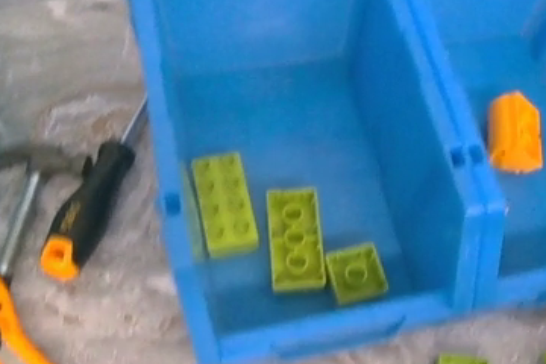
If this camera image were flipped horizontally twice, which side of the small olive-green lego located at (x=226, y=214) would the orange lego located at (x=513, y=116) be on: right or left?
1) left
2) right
2) right
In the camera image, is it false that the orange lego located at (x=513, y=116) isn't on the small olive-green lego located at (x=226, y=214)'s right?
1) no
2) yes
2) yes
